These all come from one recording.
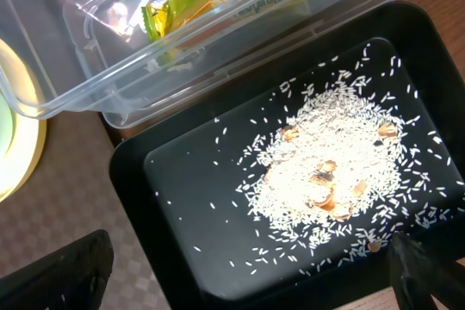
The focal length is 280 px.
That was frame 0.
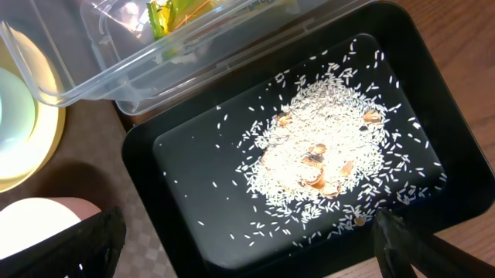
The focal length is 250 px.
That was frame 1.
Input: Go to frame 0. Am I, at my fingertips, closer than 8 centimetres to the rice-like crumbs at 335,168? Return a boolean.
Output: False
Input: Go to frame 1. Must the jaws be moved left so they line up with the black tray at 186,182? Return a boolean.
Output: True
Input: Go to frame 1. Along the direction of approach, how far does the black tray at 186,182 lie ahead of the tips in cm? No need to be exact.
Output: 15 centimetres.
